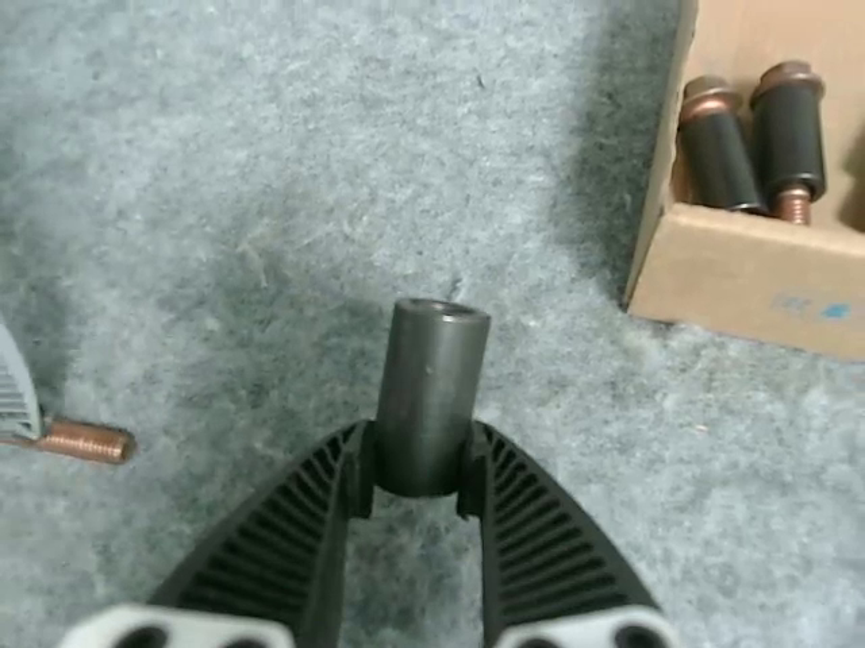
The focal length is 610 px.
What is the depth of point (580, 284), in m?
0.181
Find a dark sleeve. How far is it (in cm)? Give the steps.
Location: (429, 363)
Endpoints: (380, 390), (472, 408)
Size in the image = √((472 - 380)² + (408 - 390)²) = 94 px
True size ≈ 1.9 cm
Depth = focal length · true size / size in the image = 610 · 1.9 / 94 = 12.3 cm
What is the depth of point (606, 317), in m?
0.176
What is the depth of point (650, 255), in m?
0.144
